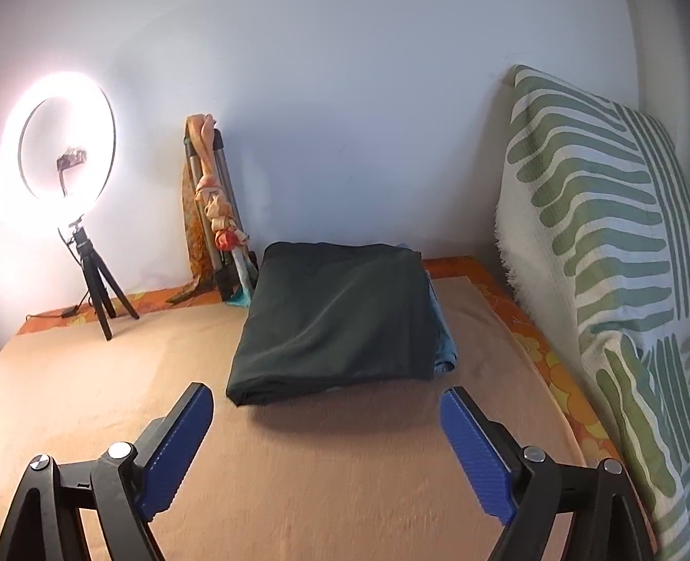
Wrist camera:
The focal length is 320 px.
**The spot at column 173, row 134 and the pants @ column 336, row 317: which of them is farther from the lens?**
The spot at column 173, row 134 lies farther out.

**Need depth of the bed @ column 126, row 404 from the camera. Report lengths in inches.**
Close to 13.6 inches.

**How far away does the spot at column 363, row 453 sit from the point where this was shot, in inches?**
11.9 inches, roughly.

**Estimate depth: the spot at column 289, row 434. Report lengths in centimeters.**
The camera is 32.3 centimeters from the spot at column 289, row 434.

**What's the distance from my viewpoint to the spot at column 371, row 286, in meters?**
0.400 meters from the camera.

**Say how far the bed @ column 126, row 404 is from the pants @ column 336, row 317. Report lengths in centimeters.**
About 33.0 centimeters, straight-line.

